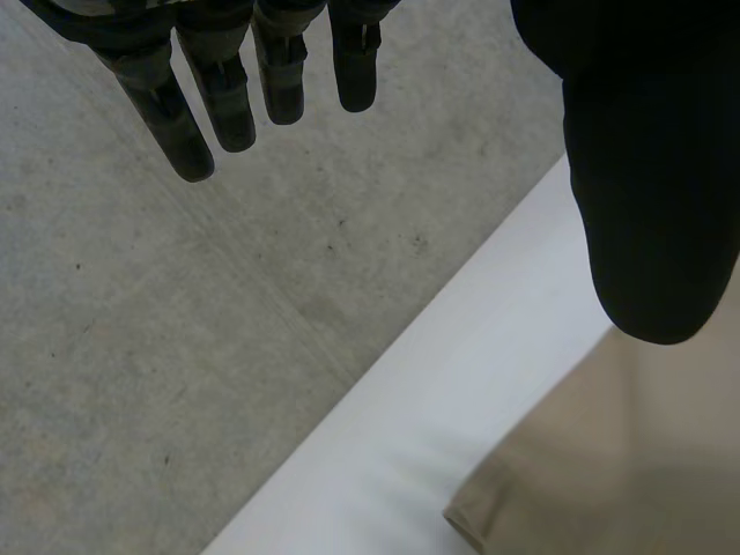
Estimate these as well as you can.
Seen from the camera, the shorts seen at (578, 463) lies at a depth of 23.5 cm.
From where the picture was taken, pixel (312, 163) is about 61.5 cm away.
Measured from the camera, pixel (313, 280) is 59.2 cm away.
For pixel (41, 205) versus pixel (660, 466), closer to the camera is pixel (660, 466).
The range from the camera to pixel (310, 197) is 60.7 cm.
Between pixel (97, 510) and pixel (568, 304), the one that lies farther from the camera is pixel (97, 510).
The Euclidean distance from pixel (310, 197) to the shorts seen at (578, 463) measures 46.6 cm.
